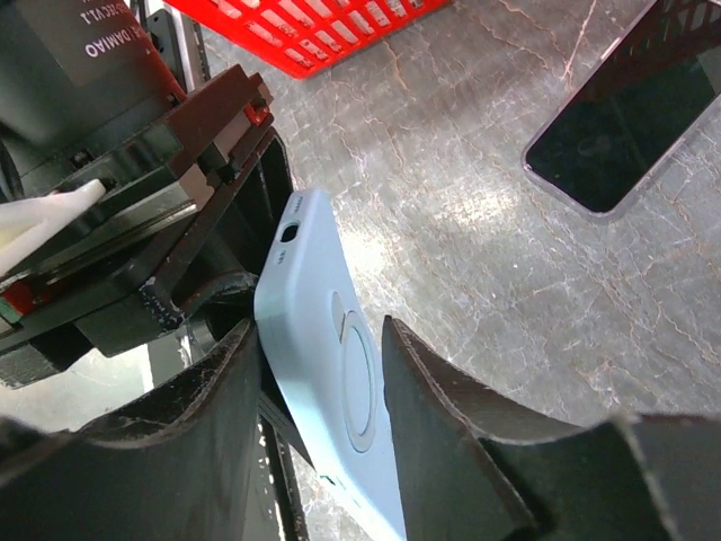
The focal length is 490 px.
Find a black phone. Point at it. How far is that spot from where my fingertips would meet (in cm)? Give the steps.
Where the fingertips would meet: at (322, 329), depth ≈ 14.9 cm
Black phone: at (687, 47), depth ≈ 31.0 cm
Forward = object depth - fingertip depth = 31.0 - 14.9 = 16.1 cm
Right of the fingertips ≈ 23.4 cm
Down from the fingertips ≈ -16.2 cm
Total distance = sqrt(forward^2 + right^2 + down^2) = sqrt(16.1^2 + 23.4^2 + (-16.2)^2) = 32.7 cm
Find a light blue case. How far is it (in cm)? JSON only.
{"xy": [319, 344], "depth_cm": 15.4}
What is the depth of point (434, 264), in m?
0.375
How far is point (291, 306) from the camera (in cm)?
13.7
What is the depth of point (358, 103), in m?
0.417
